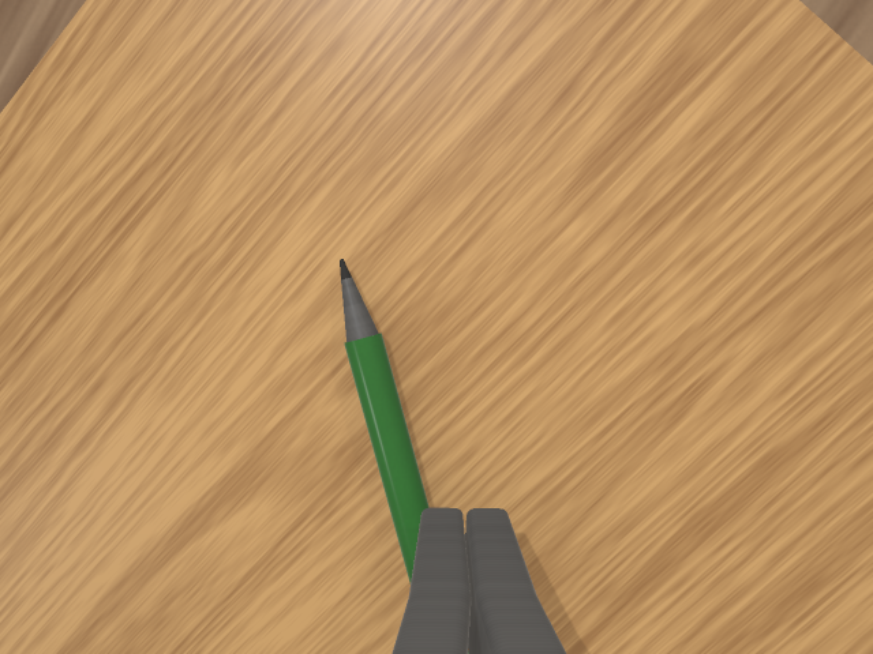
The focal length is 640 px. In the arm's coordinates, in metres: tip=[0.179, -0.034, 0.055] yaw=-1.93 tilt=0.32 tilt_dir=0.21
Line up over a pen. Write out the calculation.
Pen: at (383, 418)
Where the gripper would land: (468, 525)
Gap right in the picture ≈ -0.017 m
Gap up in the picture ≈ 0.023 m
Picture right, in the arm's axes = (cos(yaw), sin(yaw)) = (cos(-1.93), sin(-1.93)) = (-0.352, -0.936)
Picture up, in the arm's axes = (-sin(yaw), cos(yaw)) = (0.936, -0.352)
Move = gap right × picture right + gap up × picture up = -0.017 × (-0.352, -0.936) + 0.023 × (0.936, -0.352) = (0.028, 0.008) m
Goal = tip + move = (0.179, -0.034) + (0.028, 0.008) = (0.207, -0.026) m
Length of the move = √(0.028² + 0.008²) = 0.029 m
Lined up before moving (within 0.02 m)? 0.029 ≥ 0.02, so no
